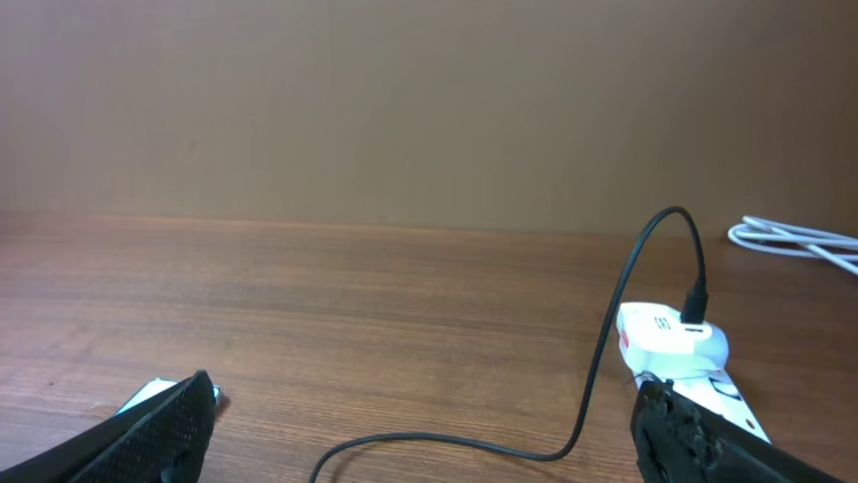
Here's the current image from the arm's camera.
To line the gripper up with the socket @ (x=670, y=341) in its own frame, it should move 17.9 cm right and 12.7 cm down.
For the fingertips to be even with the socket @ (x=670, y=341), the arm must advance 18.7 cm.
